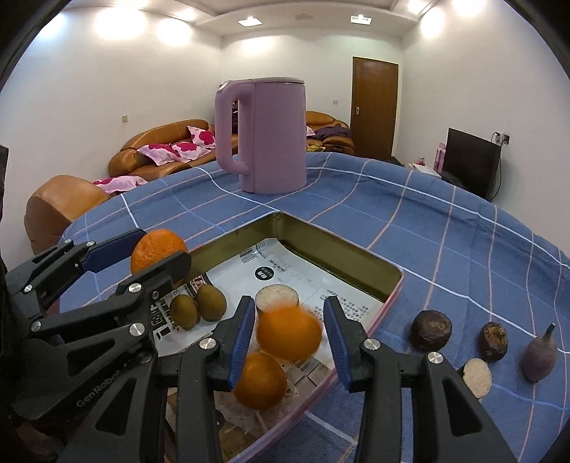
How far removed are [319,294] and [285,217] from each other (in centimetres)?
8.9

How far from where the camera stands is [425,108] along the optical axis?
2.133 meters

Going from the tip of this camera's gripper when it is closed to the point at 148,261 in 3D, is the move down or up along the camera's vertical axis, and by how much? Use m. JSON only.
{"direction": "up", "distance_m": 0.026}

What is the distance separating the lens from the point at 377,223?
1.000 feet

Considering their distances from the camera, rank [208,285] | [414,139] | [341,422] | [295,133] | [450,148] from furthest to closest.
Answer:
[414,139]
[450,148]
[295,133]
[208,285]
[341,422]

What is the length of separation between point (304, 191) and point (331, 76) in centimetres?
416.0

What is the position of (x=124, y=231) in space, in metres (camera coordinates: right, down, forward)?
(-0.260, -0.022, 0.278)

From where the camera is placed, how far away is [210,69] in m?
2.968

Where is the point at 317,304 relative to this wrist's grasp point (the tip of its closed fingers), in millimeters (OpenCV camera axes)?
(25, 16, 58)

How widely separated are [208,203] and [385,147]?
4.384m

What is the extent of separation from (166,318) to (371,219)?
29.7cm

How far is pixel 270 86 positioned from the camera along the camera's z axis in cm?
28.7

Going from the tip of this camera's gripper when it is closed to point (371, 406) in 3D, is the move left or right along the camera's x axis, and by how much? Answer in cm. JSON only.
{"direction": "right", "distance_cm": 2.3}

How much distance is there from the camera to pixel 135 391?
0.045m

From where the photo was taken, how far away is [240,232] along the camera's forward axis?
21.0 centimetres

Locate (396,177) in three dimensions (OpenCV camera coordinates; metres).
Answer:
(0.196, -0.122, 0.345)

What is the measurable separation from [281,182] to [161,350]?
1.080 ft

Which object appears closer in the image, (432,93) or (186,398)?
(186,398)

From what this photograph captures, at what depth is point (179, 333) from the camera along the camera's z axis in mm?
157

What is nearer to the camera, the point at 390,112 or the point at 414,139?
the point at 414,139

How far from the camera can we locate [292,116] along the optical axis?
0.330 metres

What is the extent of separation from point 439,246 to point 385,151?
4351 millimetres

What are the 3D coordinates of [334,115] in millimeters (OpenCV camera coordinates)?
(893, -2459, 3562)

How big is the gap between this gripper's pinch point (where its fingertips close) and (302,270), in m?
0.095

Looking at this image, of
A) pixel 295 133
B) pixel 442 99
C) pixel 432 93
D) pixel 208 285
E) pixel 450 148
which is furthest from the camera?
pixel 432 93

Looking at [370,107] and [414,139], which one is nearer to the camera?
[414,139]

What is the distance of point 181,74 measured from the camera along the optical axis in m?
2.394
